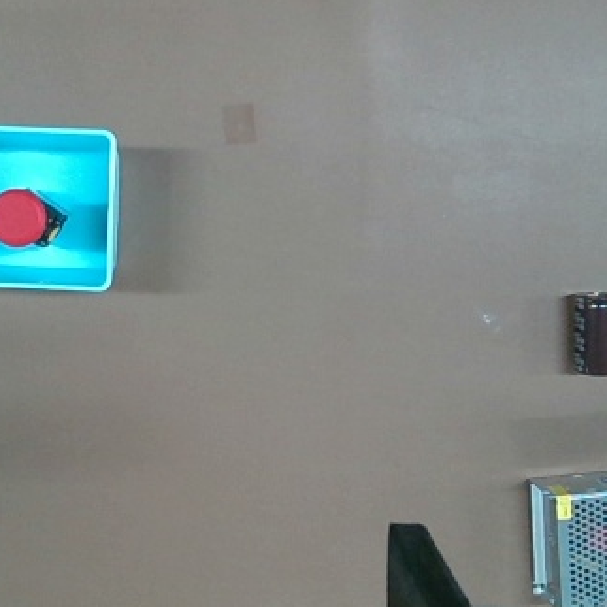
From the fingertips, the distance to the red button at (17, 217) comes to 35.4 cm.
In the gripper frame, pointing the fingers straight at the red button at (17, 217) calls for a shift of 12.5 cm to the left and 6.7 cm up.
